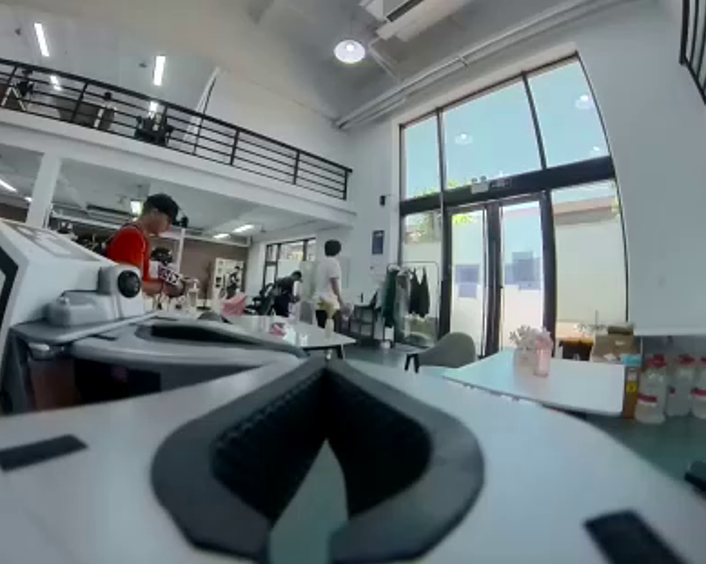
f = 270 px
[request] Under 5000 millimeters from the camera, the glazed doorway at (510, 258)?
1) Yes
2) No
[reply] 1
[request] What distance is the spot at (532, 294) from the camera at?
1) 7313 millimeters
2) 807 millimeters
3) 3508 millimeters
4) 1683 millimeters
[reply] 3
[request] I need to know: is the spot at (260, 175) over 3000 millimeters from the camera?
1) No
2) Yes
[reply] 2
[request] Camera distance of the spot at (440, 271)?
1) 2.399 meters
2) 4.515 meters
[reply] 2
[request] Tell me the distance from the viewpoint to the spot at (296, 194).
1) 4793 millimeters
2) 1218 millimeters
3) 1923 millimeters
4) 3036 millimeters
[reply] 1
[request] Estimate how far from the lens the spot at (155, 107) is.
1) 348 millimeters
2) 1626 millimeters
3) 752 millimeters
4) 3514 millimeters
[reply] 4
